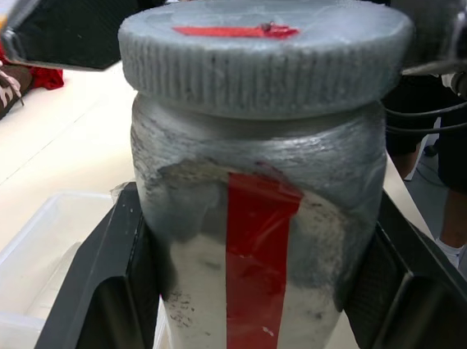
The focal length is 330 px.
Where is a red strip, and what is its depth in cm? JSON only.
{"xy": [263, 205], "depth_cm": 5.5}
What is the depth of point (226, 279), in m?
0.063
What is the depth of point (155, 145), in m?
0.058
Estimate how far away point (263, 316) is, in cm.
6.7
